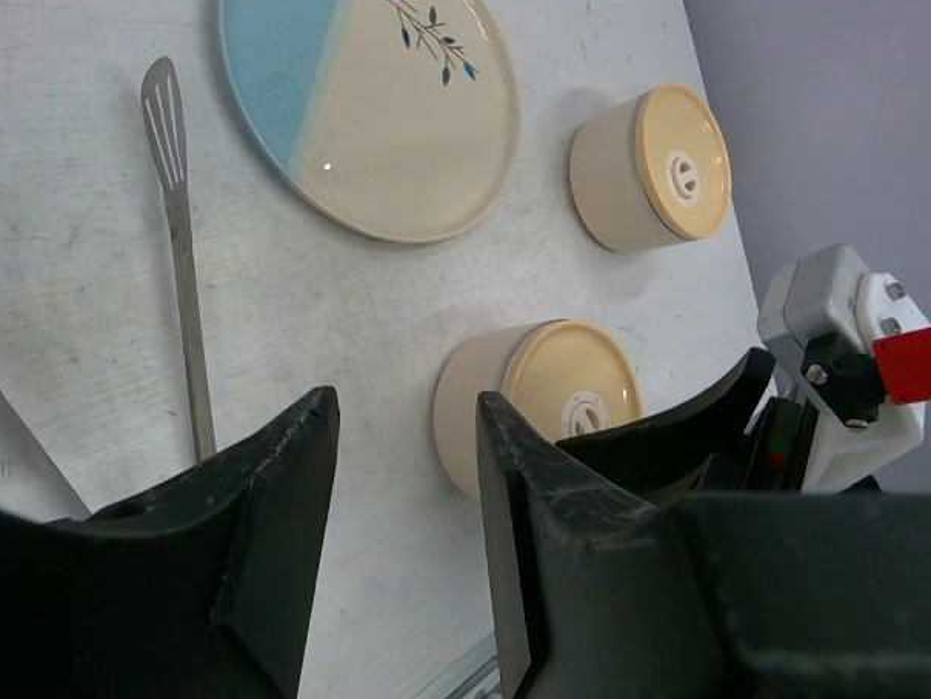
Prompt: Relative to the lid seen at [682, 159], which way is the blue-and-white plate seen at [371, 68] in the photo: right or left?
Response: left

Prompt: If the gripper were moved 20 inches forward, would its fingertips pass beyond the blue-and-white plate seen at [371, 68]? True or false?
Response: True.

